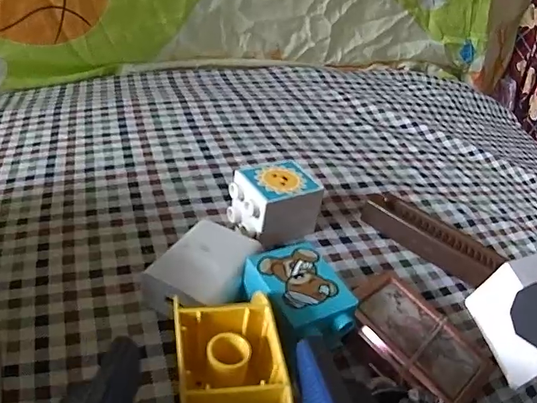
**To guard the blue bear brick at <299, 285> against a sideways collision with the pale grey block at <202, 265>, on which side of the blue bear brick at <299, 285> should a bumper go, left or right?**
Left.

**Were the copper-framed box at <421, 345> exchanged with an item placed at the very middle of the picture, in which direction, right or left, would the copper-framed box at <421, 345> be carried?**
Left.

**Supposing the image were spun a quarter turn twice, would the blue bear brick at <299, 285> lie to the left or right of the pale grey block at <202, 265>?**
Left.

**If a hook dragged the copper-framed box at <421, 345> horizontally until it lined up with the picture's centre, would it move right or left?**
Left.

